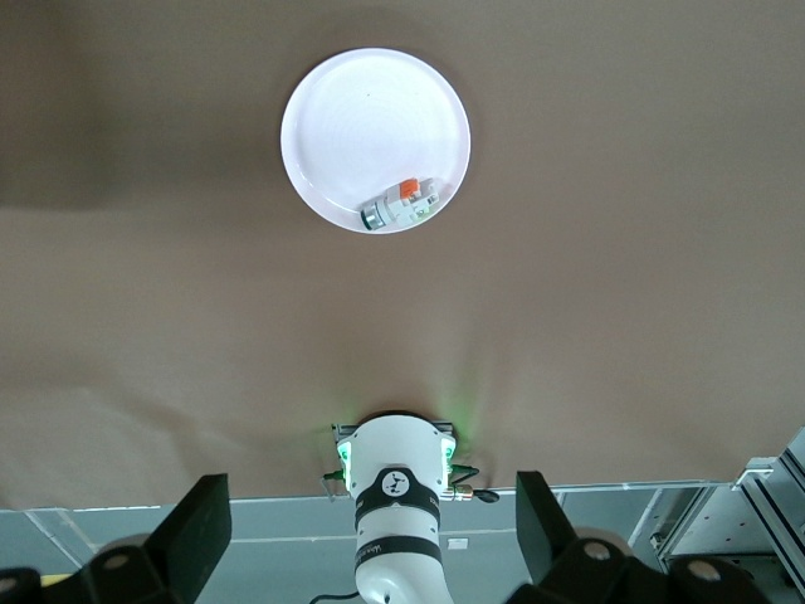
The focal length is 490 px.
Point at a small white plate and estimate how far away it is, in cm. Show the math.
Pixel: (372, 120)
Endpoints: (309, 74), (441, 206)
Apparent span = √((441 - 309)² + (206 - 74)²) = 187 px
True span ≈ 18.0 cm
Distance from the camera = focal length × true span / apparent span = 490 × 18.0 / 187 = 47.2 cm
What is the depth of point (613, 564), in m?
0.099
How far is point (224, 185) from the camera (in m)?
0.511
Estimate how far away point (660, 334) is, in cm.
66.1
